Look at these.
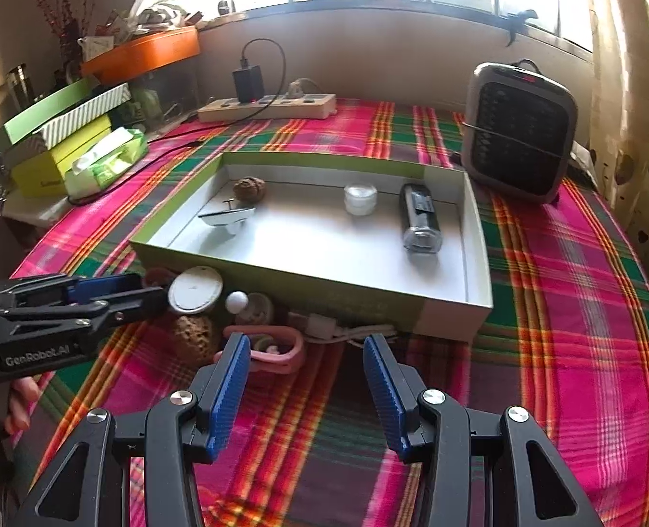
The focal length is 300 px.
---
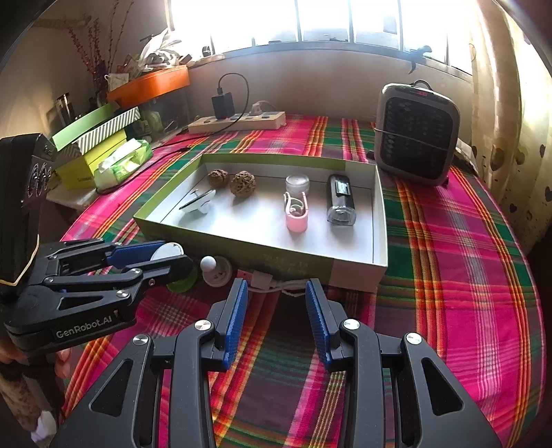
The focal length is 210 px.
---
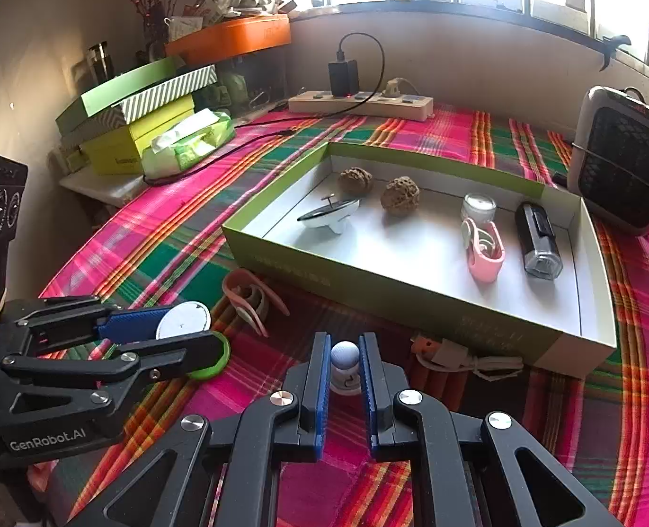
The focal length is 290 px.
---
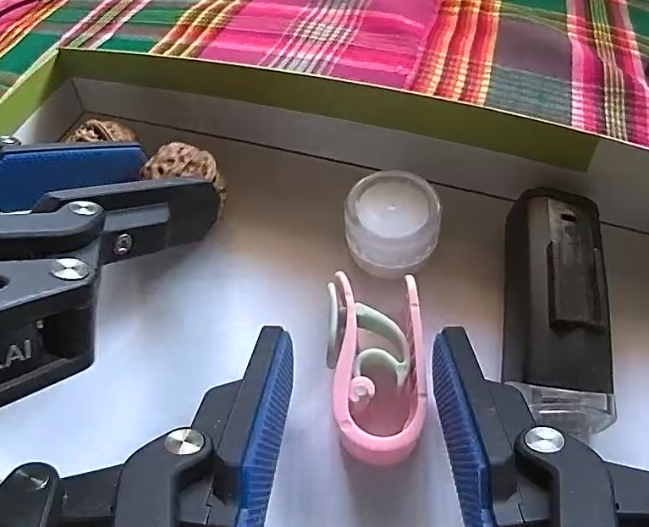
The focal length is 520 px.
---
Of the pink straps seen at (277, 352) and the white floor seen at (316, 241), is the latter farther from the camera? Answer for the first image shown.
Yes
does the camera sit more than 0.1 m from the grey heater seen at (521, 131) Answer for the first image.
Yes
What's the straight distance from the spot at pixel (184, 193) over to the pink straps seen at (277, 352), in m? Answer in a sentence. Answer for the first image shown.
The 3D distance between the spot at pixel (184, 193) and the pink straps seen at (277, 352) comes to 0.173 m.
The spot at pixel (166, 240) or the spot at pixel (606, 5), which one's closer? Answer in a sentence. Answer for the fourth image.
Of the two, the spot at pixel (606, 5) and the spot at pixel (166, 240), the one nearest the camera is the spot at pixel (166, 240).
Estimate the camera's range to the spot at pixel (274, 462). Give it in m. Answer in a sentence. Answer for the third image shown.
The camera is separated from the spot at pixel (274, 462) by 0.062 m.
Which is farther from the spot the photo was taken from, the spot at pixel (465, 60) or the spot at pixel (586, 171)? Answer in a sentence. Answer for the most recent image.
Ranking the spot at pixel (465, 60) and the spot at pixel (586, 171) by depth, the farther comes out as the spot at pixel (465, 60).
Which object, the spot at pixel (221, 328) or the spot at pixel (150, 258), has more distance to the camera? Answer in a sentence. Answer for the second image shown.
For the spot at pixel (221, 328) versus the spot at pixel (150, 258), the deeper object is the spot at pixel (150, 258).
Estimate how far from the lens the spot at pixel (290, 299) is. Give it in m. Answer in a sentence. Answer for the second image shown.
Along the camera's viewing axis, the spot at pixel (290, 299) is 0.156 m out.
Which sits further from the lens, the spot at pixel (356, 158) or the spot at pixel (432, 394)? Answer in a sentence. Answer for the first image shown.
Of the spot at pixel (432, 394) and the spot at pixel (356, 158), the one with the larger depth is the spot at pixel (356, 158).
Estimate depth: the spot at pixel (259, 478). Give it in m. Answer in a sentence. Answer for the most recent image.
From the look of it, the spot at pixel (259, 478) is 0.083 m from the camera.
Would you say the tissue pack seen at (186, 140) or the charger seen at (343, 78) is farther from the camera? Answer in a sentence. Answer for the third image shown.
Measured from the camera, the farther of the tissue pack seen at (186, 140) and the charger seen at (343, 78) is the charger.
